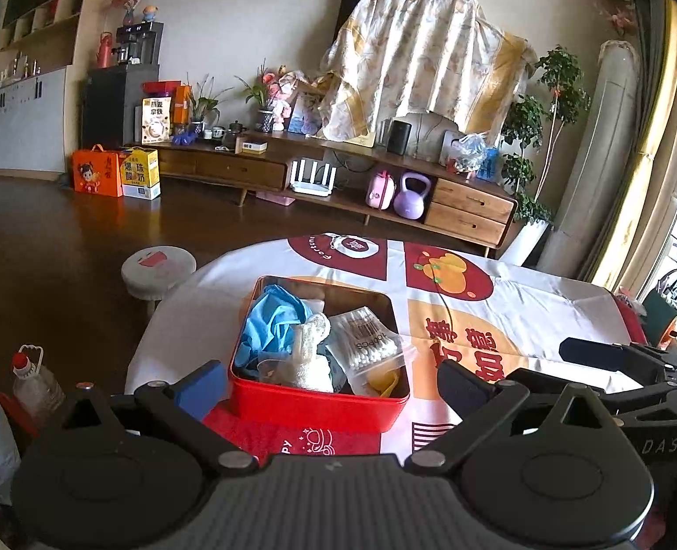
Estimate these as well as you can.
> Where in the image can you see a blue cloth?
(x=271, y=321)
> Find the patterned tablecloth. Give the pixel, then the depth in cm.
(x=532, y=300), 68 cm
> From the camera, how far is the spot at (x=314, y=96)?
184 cm
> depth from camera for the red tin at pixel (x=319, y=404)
30 cm
